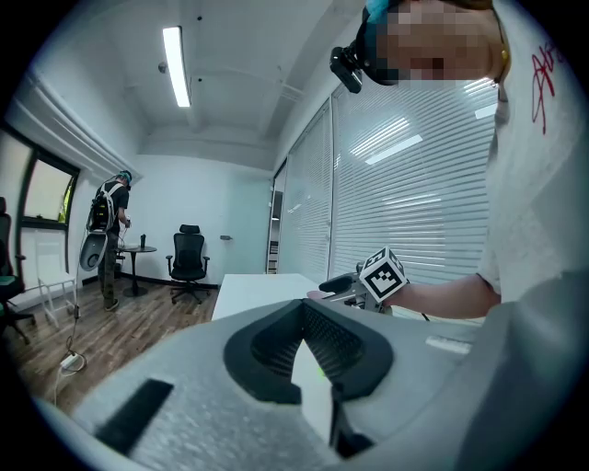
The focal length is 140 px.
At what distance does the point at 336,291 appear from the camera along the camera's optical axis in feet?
1.164

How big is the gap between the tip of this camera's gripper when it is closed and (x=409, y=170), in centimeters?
65.2

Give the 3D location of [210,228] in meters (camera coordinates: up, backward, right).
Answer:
(0.090, -2.408, -1.746)

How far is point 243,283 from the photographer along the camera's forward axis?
0.833 metres

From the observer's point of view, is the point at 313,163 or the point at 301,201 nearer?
the point at 313,163

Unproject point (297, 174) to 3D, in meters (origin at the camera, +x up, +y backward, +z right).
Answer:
(0.704, -1.578, -0.034)

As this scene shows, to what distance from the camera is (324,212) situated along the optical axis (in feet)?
3.276

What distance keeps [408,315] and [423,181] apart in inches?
20.26

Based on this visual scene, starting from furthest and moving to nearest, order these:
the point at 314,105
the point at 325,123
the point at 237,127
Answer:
the point at 237,127 → the point at 314,105 → the point at 325,123

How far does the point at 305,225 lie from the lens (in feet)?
4.159

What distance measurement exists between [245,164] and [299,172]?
188.5 cm

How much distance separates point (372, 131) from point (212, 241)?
2.861 m

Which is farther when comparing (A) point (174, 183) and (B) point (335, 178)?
(A) point (174, 183)

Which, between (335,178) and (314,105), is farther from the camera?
(314,105)

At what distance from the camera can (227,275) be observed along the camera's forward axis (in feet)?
3.145

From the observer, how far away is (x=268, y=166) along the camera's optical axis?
9.641 feet

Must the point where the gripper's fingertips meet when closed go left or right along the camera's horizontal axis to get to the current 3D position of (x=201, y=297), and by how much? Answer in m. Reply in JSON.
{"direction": "left", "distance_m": 1.731}

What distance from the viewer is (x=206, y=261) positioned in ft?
6.659

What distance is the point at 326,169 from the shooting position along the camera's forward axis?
102.3 centimetres

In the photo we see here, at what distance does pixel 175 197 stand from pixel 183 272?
1513 mm

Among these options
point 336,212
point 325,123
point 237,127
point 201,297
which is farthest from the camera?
point 237,127

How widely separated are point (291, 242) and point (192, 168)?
2.653 m

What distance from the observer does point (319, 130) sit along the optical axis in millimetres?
1178

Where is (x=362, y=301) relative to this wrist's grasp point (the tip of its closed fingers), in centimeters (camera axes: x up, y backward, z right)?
(-8.6, -14.4, 11.8)

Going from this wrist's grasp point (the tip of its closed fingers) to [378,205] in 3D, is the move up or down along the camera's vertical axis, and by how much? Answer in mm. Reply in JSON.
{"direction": "up", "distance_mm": 186}

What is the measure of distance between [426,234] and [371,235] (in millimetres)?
258

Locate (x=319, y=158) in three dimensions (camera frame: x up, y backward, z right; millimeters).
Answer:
(657, -1128, 169)
